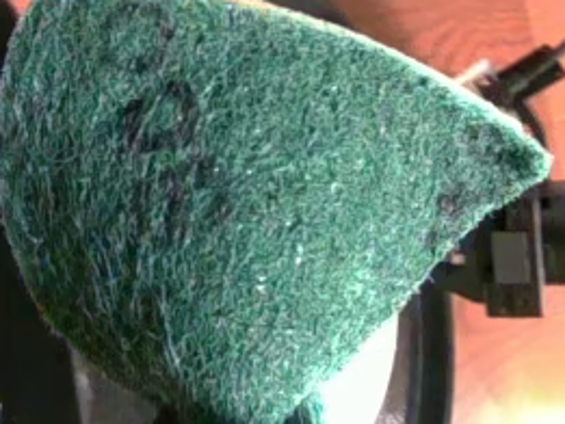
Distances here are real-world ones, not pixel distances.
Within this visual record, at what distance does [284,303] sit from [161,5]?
37mm

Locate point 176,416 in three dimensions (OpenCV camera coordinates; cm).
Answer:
(-1.3, 2.4, 8.4)

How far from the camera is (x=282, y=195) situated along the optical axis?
82 mm

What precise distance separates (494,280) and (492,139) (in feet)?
0.969

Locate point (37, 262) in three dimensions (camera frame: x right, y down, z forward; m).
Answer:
(-0.031, 0.006, 0.087)

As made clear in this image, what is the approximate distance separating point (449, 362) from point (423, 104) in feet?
1.461

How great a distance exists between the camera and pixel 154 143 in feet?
0.263

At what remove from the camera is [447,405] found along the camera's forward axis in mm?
495

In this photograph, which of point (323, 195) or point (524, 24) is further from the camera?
point (524, 24)

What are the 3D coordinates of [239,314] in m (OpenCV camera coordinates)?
(-0.005, 0.012, 0.083)

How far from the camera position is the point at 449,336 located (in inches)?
19.95

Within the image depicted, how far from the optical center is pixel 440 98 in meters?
0.085

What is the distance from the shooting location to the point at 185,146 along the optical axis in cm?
8.0

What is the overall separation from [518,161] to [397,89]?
18mm

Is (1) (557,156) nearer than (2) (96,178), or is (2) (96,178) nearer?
(2) (96,178)

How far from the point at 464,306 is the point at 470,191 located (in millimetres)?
543

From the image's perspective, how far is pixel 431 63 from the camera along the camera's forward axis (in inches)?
24.99

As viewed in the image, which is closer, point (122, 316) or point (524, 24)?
point (122, 316)

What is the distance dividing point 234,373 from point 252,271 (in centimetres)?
1.2

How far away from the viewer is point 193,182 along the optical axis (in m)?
0.081

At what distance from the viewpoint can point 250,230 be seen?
82mm
